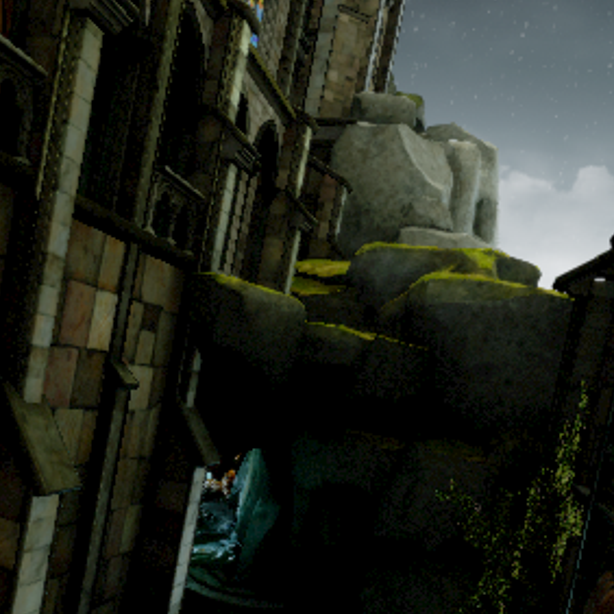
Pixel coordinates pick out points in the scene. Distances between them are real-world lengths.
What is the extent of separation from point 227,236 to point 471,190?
17990mm

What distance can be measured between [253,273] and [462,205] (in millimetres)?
15029

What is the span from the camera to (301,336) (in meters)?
17.2

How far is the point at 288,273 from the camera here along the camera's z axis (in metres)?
21.2

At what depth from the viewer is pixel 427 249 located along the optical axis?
2203cm

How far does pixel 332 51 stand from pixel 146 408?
71.1 feet

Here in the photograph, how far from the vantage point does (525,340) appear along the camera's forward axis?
1867 cm

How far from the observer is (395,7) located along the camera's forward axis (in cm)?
3688

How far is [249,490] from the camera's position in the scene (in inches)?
933

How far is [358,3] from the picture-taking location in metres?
32.8

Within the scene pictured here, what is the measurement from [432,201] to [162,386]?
55.3 feet

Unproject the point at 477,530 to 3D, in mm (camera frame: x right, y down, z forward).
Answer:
(3876, 5340, 16911)

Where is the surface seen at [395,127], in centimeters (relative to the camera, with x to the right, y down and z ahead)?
(304, -672, 2952)

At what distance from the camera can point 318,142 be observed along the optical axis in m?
30.7

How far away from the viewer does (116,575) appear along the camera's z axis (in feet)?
45.4

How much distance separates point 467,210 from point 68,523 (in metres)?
25.7

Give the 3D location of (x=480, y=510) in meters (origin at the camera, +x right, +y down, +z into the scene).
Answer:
(3.91, 4.87, 16.94)
